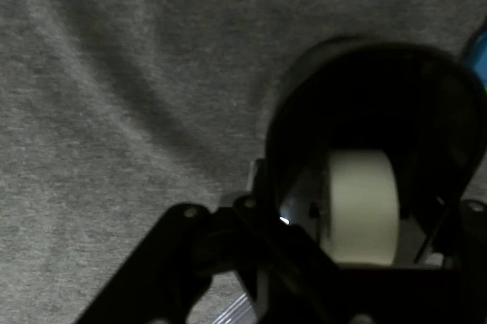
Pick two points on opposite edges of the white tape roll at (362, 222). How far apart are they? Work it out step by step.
Actual span ≈ 2.1 cm
Edges: (329, 206), (398, 208)
Span in the image = √((398 - 329)² + (208 - 206)²) = 69 px
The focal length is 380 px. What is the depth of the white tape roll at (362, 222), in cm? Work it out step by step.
Depth = focal length · actual span / span in the image = 380 · 2.1 / 69 = 11.6 cm
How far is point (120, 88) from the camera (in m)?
0.163
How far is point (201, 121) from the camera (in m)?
0.169
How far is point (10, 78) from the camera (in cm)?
16.2
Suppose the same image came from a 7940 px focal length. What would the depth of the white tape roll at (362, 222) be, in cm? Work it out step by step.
Depth = focal length · actual span / span in the image = 7940 · 2.1 / 69 = 241.7 cm
